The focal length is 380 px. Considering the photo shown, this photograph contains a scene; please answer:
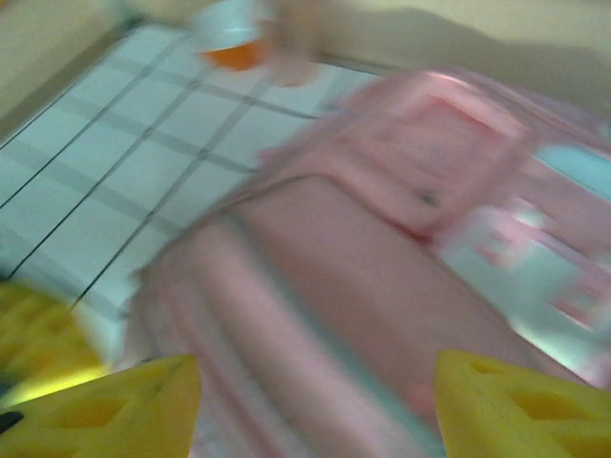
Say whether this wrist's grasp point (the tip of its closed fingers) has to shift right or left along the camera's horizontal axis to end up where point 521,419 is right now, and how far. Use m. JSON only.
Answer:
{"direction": "right", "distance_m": 0.033}

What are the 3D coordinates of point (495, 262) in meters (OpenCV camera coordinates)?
(0.131, 0.021, 0.258)

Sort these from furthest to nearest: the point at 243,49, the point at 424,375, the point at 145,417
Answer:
the point at 243,49 → the point at 424,375 → the point at 145,417

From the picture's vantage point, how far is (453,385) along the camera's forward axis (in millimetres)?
80

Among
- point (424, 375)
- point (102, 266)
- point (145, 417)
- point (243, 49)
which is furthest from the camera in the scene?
point (243, 49)

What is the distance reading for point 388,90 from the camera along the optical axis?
35.9 cm

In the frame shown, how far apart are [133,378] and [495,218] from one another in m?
0.271

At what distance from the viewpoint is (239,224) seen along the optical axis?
0.876 feet

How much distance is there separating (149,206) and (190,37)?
329mm

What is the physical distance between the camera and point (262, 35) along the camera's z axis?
0.438m

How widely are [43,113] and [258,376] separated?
57.9 centimetres

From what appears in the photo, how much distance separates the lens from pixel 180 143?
1.552 feet

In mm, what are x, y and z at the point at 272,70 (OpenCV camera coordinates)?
(-41, -207, 477)

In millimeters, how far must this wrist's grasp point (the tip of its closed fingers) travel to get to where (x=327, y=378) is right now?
113

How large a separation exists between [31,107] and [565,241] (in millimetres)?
711

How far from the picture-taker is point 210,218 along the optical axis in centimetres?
27.4

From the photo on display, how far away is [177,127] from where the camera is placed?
1.610ft

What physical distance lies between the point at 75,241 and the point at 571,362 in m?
0.465

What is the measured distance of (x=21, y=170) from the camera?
502 mm

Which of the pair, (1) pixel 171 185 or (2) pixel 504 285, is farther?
(1) pixel 171 185

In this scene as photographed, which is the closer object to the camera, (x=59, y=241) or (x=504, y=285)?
(x=504, y=285)

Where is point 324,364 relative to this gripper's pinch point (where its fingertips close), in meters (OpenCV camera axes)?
(0.008, 0.036, 0.109)

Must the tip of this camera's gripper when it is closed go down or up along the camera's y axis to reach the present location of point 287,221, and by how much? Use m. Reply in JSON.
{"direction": "up", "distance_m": 0.043}

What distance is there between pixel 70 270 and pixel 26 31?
435mm

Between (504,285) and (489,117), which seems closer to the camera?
(504,285)

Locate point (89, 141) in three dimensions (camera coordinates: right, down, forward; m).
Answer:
(-0.293, -0.124, 0.508)

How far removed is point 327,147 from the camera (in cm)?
32.6
